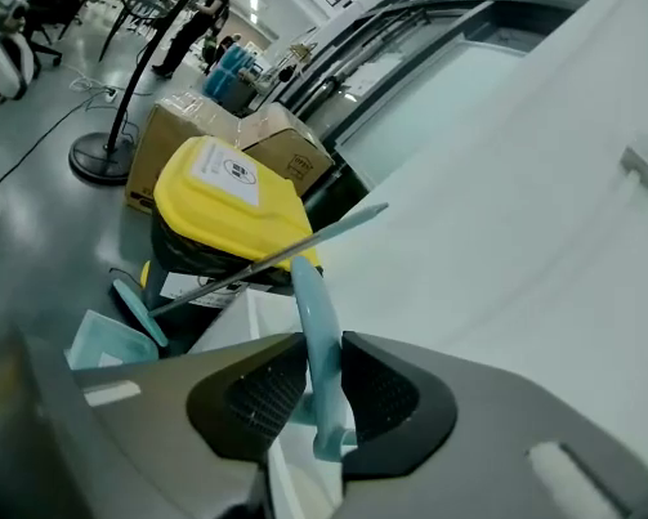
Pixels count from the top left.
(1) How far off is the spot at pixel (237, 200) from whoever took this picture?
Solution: About 34.5 centimeters
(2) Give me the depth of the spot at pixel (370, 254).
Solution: About 40.7 centimeters
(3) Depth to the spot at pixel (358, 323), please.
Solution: About 38.7 centimeters
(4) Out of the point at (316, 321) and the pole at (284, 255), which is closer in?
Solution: The point at (316, 321)
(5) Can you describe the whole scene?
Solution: A gripper with black fingertips holds a light blue-green object next to a white surface in an indoor workspace. Behind it are a bin with a bright lid, an open box and a black stand on a shiny grey floor. Someone in dark clothes is visible in the far background.
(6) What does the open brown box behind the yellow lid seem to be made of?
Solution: Cardboard
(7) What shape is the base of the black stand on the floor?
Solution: Round and flat
